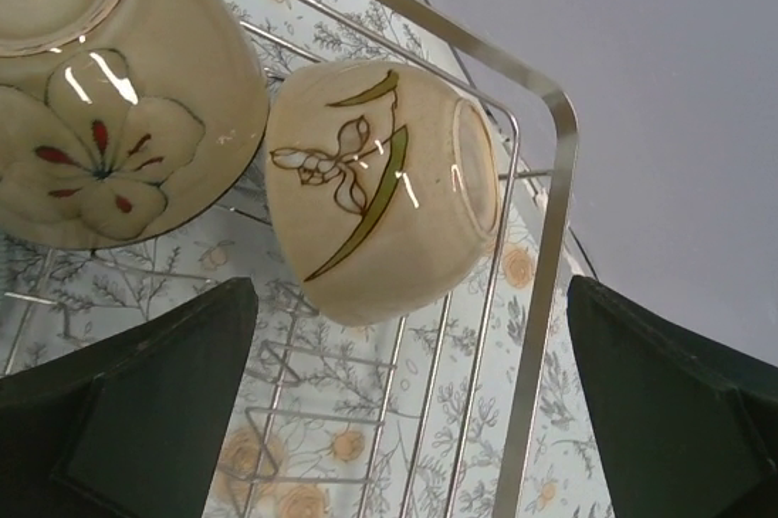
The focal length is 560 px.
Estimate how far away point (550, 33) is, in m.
0.331
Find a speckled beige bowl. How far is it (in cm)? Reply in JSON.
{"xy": [384, 189], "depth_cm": 19.5}
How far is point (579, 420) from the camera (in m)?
0.411
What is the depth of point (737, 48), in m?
0.263
